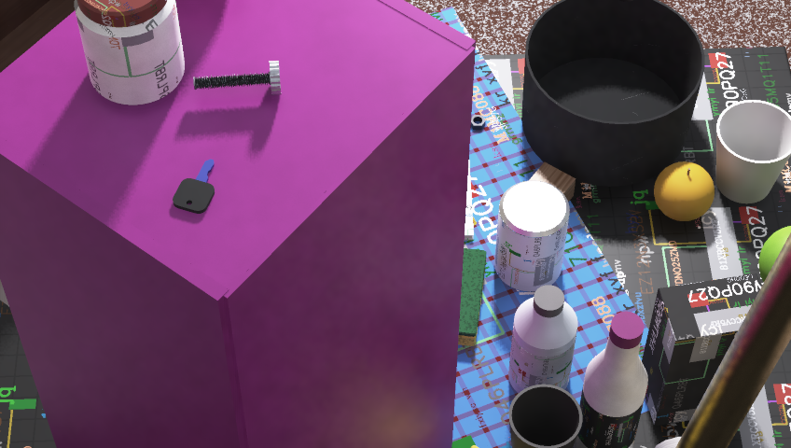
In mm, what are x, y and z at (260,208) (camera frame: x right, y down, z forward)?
(-92, -10, 1155)

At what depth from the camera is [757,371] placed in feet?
4.64

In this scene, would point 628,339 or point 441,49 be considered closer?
point 441,49

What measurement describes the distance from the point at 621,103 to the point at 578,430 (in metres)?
0.51

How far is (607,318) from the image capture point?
1.82 m

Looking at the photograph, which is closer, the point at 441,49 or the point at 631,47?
the point at 441,49

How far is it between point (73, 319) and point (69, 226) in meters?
0.15

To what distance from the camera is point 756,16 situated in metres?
3.35

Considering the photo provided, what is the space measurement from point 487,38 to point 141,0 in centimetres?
221.3

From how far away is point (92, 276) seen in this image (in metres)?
1.23

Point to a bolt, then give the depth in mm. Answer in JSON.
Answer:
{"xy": [243, 79], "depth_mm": 1204}

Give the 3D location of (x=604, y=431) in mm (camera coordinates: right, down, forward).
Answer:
(203, 201, 1646)

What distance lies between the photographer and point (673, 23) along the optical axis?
1.94 meters

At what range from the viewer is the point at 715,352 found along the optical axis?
164.4cm

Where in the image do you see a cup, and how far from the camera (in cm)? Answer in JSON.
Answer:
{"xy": [754, 141], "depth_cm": 192.3}

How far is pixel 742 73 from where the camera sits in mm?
2028

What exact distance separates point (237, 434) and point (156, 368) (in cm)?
8.0

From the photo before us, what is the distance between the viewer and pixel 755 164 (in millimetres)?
1836

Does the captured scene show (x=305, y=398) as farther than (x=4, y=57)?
No
